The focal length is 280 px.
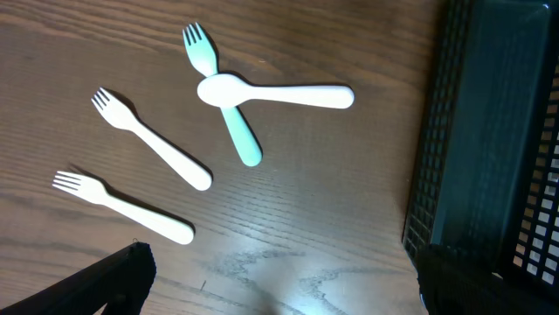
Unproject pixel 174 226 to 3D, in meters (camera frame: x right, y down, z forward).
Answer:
(-0.119, 0.075, 0.311)

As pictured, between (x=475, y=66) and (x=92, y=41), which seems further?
(x=92, y=41)

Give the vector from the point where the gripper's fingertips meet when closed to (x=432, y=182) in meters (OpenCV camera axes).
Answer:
(0.133, -0.012, 0.154)

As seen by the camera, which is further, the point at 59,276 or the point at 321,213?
the point at 59,276

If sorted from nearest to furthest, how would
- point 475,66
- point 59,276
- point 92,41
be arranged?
point 475,66
point 92,41
point 59,276

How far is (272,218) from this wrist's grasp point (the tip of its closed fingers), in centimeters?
21.4

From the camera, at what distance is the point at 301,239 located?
307 mm

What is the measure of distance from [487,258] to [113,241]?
1.328ft

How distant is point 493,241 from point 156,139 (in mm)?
366

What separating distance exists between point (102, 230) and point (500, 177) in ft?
1.407

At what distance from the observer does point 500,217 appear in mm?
284

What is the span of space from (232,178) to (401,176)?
177 mm

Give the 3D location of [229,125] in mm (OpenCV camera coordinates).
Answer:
(-55, -34, 297)

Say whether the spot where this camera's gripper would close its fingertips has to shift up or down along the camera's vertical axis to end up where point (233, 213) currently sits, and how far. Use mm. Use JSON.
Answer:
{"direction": "down", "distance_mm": 26}

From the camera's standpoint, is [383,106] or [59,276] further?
[59,276]

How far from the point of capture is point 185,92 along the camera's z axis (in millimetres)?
299

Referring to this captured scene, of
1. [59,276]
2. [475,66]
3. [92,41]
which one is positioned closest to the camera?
[475,66]

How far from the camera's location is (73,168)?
0.315 meters

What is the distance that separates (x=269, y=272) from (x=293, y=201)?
8.4 cm

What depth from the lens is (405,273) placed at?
30.4 centimetres

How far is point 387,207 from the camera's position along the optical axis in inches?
11.76

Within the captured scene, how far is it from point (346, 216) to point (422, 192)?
0.079 meters

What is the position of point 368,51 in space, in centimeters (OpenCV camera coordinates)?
(8.6, -10.8, 28.5)

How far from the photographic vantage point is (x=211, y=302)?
0.321m

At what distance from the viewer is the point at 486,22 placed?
27.0 centimetres

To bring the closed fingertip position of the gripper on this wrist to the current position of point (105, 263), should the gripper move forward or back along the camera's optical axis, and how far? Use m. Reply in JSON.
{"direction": "back", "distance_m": 0.019}

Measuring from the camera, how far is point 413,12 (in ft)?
0.915
